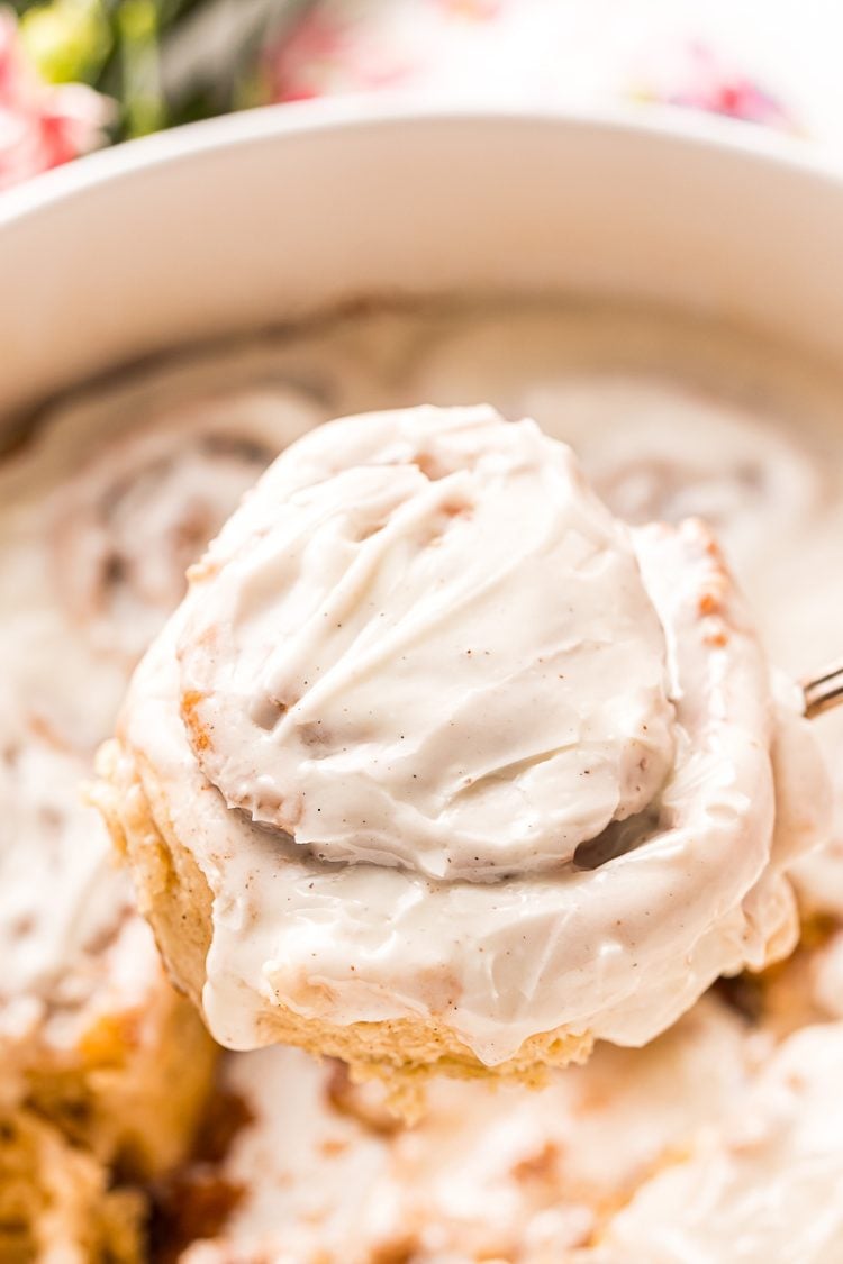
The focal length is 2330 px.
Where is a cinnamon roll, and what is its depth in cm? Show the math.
Pixel: (458, 761)
Opposite edges: (134, 685), (816, 837)
Size in pixels = sqrt((816 - 134)^2 + (837 - 685)^2) = 699 px
Physical size ≈ 9.0 cm
Depth = focal length * physical size / size in pixels = 2330 * 9.0 / 699 = 30.0 cm
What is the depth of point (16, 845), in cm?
40.2
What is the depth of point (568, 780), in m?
0.293
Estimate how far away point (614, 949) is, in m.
0.290
